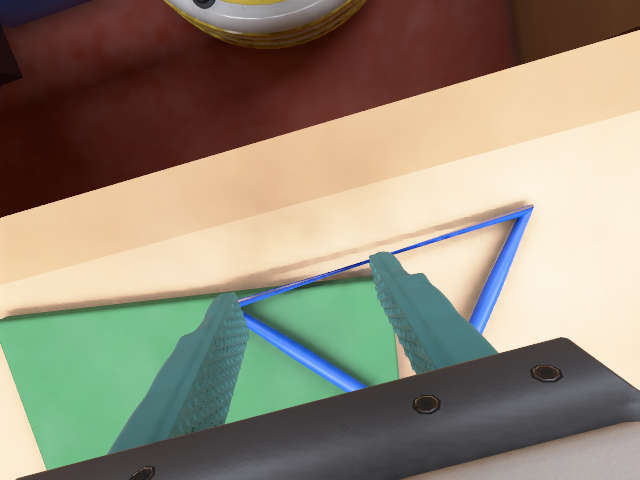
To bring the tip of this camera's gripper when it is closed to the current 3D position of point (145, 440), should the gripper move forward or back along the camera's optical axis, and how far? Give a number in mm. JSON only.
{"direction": "back", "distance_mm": 94}

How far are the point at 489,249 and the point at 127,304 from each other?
0.738ft

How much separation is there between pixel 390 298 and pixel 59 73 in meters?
1.130

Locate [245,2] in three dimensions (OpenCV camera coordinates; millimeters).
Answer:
(-139, -442, 700)

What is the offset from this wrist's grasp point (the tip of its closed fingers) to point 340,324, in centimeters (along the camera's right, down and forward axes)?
(1.8, 2.4, 4.3)

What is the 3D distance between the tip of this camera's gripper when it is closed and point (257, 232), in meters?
0.063

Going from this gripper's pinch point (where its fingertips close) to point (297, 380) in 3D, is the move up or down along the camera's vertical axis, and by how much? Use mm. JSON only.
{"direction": "down", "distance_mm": 62}

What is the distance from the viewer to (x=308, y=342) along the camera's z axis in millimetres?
231

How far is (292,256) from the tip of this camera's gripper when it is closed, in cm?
5.1

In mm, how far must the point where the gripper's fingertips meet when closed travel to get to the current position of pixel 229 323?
42

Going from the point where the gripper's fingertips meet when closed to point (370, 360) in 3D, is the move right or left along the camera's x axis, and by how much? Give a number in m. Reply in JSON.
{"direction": "right", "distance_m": 0.037}

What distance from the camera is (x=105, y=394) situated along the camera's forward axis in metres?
0.245

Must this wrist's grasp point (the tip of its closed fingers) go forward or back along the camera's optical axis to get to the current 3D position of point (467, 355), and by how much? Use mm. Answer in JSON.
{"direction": "back", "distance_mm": 94}

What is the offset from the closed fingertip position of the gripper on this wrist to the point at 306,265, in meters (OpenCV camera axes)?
(-0.002, -0.011, 0.048)

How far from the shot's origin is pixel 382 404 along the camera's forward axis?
0.066m

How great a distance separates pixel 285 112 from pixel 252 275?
0.780m

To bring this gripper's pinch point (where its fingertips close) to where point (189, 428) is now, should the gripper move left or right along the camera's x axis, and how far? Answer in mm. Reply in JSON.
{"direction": "left", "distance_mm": 30}

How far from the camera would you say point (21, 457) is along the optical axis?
0.275 meters

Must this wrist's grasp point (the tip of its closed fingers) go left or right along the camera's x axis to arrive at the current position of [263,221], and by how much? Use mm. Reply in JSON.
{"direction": "left", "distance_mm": 28}

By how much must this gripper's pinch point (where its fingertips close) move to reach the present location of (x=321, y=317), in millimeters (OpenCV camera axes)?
(7, 20, 43)
